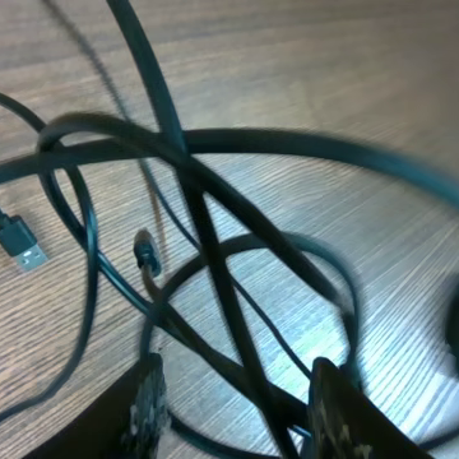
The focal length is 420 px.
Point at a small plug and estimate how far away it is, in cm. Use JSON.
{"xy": [13, 233], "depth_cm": 20.1}
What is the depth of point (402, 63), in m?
0.47
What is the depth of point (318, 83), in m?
0.38
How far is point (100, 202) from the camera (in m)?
0.24
